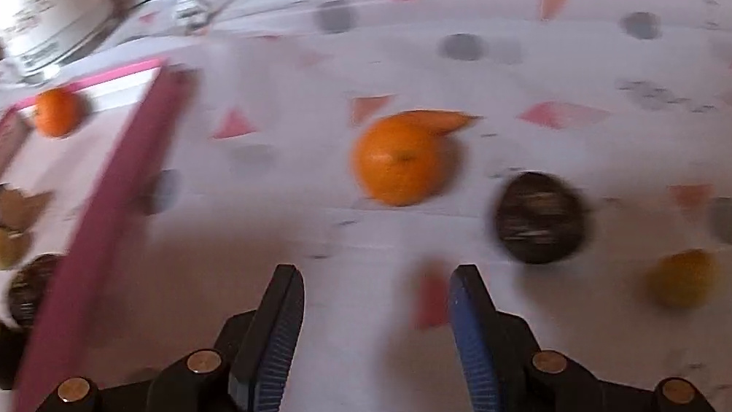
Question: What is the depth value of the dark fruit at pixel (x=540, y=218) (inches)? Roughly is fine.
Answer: The camera is 7 in from the dark fruit at pixel (x=540, y=218).

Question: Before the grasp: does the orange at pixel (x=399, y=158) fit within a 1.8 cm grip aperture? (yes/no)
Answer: no

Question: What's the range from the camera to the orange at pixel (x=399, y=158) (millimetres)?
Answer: Depth: 193 mm.

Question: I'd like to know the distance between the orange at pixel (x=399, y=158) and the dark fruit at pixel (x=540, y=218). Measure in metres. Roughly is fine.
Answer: ~0.06 m

